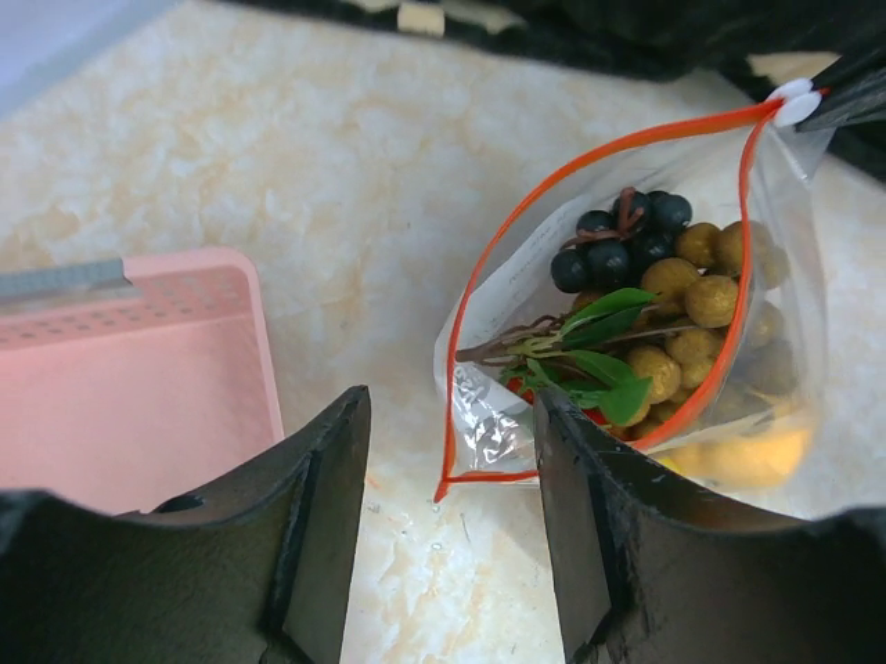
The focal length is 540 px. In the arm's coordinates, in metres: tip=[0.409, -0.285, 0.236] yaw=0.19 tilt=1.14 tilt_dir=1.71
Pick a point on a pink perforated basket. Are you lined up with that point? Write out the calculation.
Pink perforated basket: at (140, 390)
Where the gripper would land if lowered straight down: (419, 448)
Gap right in the image ≈ -0.177 m
Gap up in the image ≈ 0.032 m
Image right, in the arm's axes = (cos(yaw), sin(yaw)) = (cos(0.19), sin(0.19)) = (0.982, 0.189)
Image up, in the arm's axes = (-sin(yaw), cos(yaw)) = (-0.189, 0.982)
Move = gap right × image right + gap up × image up = -0.177 × (0.982, 0.189) + 0.032 × (-0.189, 0.982) = (-0.180, -0.002) m
New position = tip + move = (0.409, -0.285) + (-0.180, -0.002) = (0.229, -0.287) m
Distance to move = √((-0.180)² + (-0.002)²) = 0.180 m
Lined up (within 0.02 m)? 0.180 ≥ 0.02, so no
